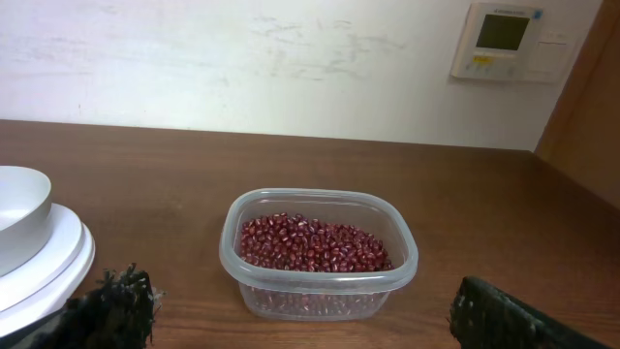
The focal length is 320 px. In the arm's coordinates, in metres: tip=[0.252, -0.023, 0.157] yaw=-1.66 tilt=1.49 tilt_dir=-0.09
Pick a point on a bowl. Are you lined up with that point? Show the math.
Bowl: pixel (24, 183)
Where the gripper would land if lowered straight down: below the image
Error right in the image ≈ -0.254 m
Error up in the image ≈ 0.176 m
Image right, in the arm's axes = (cos(yaw), sin(yaw)) = (cos(-1.66), sin(-1.66)) = (-0.089, -0.996)
Image up, in the arm's axes = (-sin(yaw), cos(yaw)) = (0.996, -0.089)
Move = error right × image right + error up × image up = -0.254 × (-0.089, -0.996) + 0.176 × (0.996, -0.089) = (0.198, 0.237) m
Goal = tip + move = (0.252, -0.023) + (0.198, 0.237) = (0.450, 0.214) m
Distance to move = √(0.198² + 0.237²) = 0.309 m
Lined up (within 0.02 m)? 0.309 ≥ 0.02, so no
